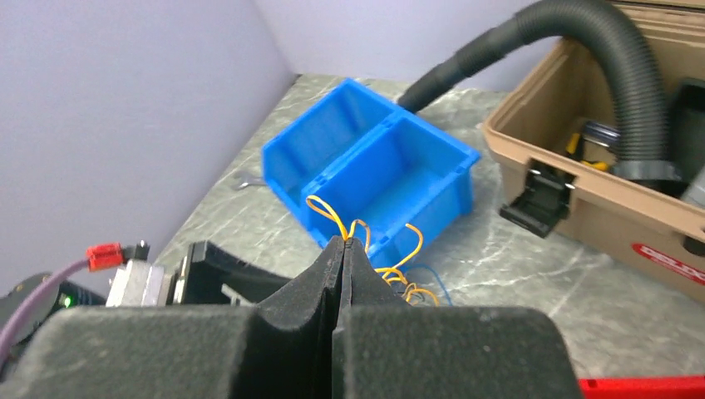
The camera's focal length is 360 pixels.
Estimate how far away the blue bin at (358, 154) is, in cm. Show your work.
True size ≈ 24.4 cm
Edge pixels: (306, 228), (431, 126)
Size in the image = sqrt((431 - 306)^2 + (228 - 126)^2) = 161 px
Depth = focal length * true size / size in the image = 360 * 24.4 / 161 = 54.6 cm
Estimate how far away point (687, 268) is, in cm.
35.4
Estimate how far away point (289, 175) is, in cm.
68.1
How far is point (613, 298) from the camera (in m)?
0.43
